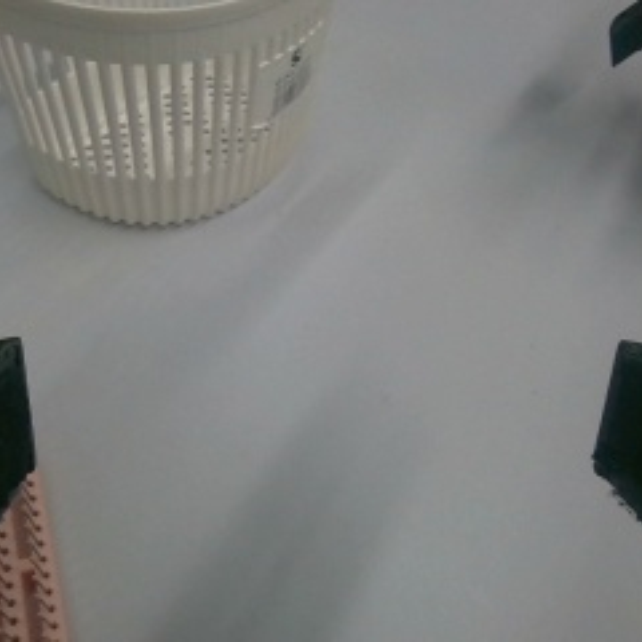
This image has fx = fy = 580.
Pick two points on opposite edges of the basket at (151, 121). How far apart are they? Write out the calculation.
Physical size ≈ 12.7 cm
Edges: (14, 113), (308, 113)
Apparent size = 308 - 14 = 294 px
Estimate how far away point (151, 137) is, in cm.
22.3
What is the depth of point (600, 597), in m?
0.183
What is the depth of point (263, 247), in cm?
26.2
